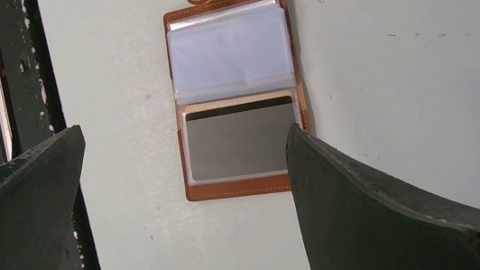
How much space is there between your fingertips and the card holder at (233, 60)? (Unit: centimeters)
16.7 centimetres
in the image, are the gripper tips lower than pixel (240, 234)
no
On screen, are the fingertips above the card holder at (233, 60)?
no
